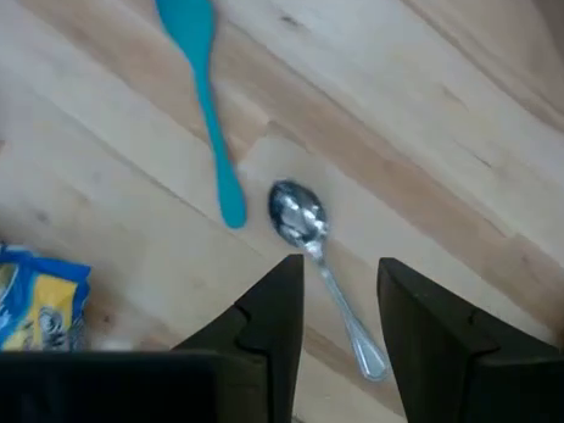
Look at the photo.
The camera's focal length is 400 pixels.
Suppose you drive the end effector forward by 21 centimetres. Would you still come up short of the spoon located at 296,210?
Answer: No.
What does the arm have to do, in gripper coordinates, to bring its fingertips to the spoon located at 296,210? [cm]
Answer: left by 1.7, down by 4.1, forward by 15.4
